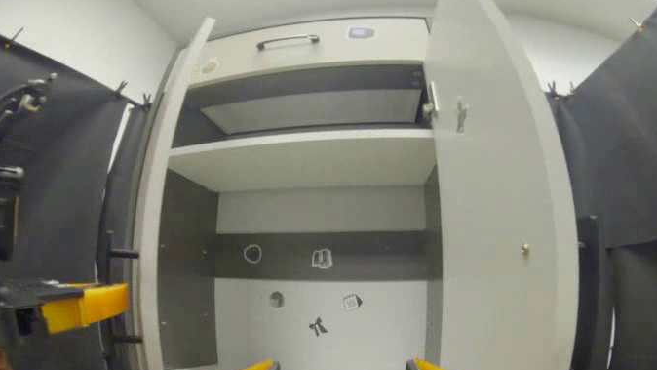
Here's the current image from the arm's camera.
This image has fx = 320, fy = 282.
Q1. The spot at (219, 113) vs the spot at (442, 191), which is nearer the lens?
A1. the spot at (442, 191)

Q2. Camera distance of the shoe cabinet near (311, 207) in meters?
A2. 0.736 m

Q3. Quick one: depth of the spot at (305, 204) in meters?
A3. 0.740 m

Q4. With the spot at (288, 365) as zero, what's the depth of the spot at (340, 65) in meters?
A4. -0.139 m

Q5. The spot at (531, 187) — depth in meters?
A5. 0.159 m

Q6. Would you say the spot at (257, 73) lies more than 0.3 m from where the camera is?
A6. yes

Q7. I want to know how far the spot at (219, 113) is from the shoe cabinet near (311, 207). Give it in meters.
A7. 0.328 m

